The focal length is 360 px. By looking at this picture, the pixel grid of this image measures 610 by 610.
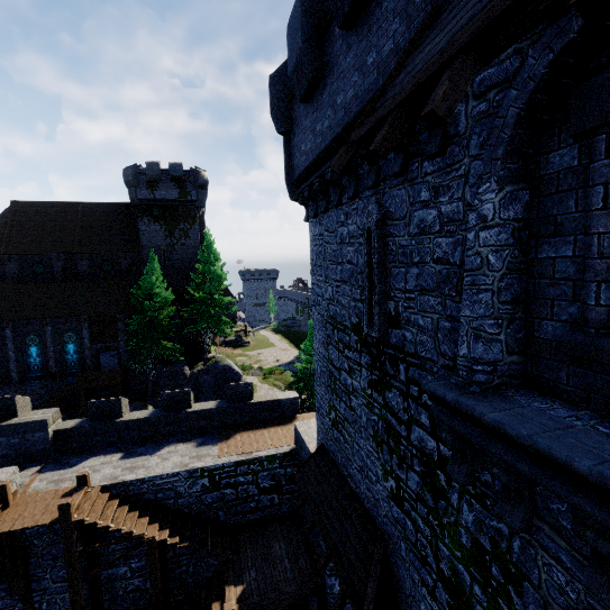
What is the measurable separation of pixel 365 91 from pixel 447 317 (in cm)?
421

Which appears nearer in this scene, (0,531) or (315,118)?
(315,118)

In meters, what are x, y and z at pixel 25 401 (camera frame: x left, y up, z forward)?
(12.44, -4.33, 16.46)

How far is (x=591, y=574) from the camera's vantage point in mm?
2997

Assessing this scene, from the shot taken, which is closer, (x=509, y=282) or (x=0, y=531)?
(x=509, y=282)

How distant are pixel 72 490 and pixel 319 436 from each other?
8.90 metres

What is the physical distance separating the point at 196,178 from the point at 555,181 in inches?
1543

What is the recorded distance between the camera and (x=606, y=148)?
3248 millimetres

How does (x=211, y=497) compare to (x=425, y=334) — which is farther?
(x=211, y=497)

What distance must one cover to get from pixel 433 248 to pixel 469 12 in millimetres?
2833

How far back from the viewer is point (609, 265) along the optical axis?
3.31m

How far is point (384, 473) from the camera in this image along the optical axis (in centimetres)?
738

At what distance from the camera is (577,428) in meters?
3.20

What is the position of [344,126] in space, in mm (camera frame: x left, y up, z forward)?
(-799, 3544, 7189)

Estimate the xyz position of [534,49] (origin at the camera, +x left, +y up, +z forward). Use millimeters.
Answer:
(-2233, 2473, 3453)

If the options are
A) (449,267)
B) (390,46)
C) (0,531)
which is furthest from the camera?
(0,531)

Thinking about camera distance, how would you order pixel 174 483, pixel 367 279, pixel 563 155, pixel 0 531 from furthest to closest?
1. pixel 174 483
2. pixel 0 531
3. pixel 367 279
4. pixel 563 155

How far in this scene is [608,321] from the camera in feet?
11.0

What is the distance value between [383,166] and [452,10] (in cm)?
291

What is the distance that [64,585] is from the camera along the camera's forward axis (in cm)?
1325

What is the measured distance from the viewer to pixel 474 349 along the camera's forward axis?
431cm

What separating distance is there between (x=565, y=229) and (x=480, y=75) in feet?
6.92

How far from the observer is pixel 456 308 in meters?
4.88
